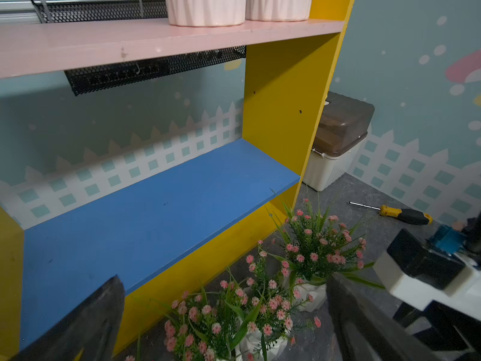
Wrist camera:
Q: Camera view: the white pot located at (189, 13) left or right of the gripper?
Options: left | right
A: left
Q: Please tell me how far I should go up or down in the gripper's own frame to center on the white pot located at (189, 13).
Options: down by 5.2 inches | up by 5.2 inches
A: up by 5.2 inches
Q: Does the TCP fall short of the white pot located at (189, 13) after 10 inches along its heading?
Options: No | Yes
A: No
